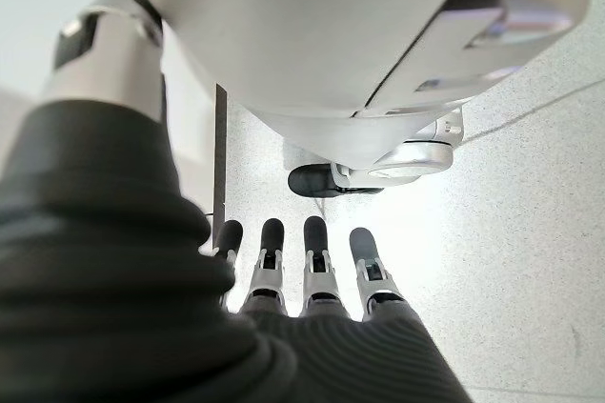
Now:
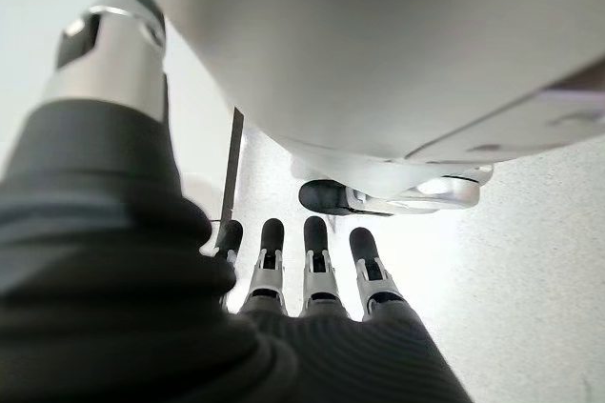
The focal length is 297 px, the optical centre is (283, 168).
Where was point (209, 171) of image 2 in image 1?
[196, 166]
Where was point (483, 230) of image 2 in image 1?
[467, 196]
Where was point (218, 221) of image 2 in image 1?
[211, 215]
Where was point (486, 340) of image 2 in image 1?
[478, 300]
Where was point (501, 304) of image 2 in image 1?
[489, 265]
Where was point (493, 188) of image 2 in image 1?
[472, 155]
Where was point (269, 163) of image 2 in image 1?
[256, 152]
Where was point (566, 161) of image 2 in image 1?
[540, 123]
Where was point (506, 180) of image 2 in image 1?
[484, 147]
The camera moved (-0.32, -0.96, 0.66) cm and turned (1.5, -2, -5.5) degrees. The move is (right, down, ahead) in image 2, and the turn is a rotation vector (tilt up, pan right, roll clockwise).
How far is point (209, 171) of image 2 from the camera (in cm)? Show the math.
Same point in image 1: (196, 166)
Lens distortion: small
Without the rotation = (196, 166) rotated by (-1.5, 2, 5.5) degrees = (207, 166)
Disparity in y = 166 − 171 = -5 px, too small to triangulate
Depth by eye ≈ 51.2 cm
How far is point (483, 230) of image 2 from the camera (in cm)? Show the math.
Same point in image 1: (467, 196)
Lens distortion: too large to triangulate
Depth by eye ≈ 53.1 cm
